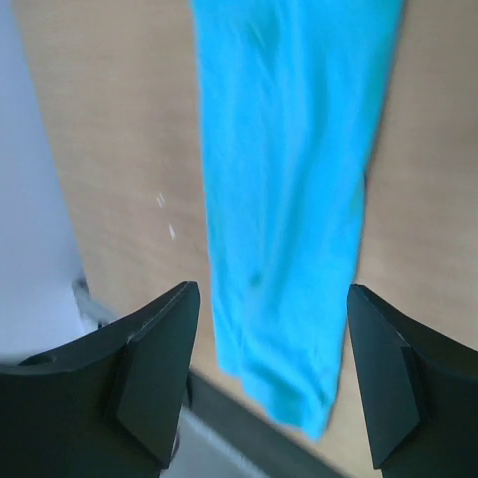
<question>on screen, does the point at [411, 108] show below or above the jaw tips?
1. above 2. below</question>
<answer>1. above</answer>
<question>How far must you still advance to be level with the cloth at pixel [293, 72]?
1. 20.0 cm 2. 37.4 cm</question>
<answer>1. 20.0 cm</answer>
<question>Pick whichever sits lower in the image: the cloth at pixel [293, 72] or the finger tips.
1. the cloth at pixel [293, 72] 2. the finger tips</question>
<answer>2. the finger tips</answer>
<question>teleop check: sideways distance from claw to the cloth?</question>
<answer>Right: 1.3 cm.</answer>
